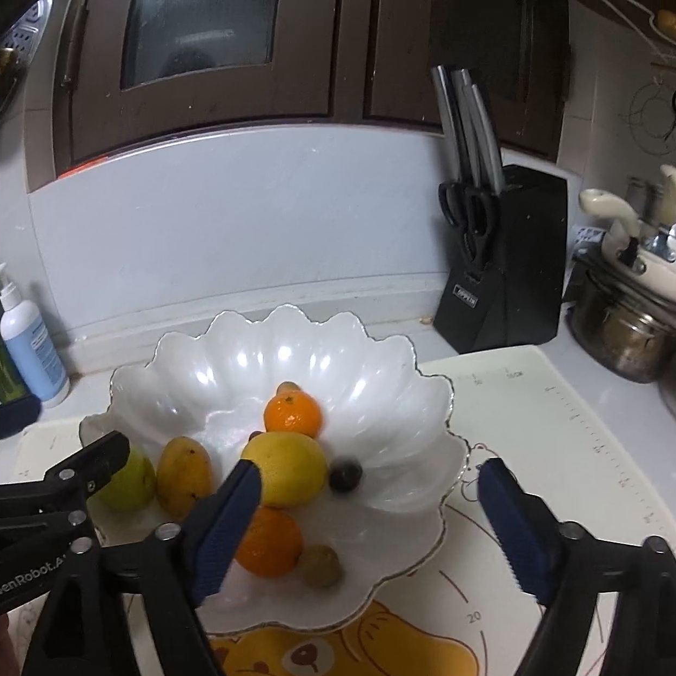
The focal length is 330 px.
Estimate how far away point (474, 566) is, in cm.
20.1
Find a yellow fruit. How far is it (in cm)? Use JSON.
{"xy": [290, 462], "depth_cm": 19.6}
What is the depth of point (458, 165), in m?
0.294
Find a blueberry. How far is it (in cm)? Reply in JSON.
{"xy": [344, 474], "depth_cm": 24.0}
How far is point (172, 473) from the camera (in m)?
0.192
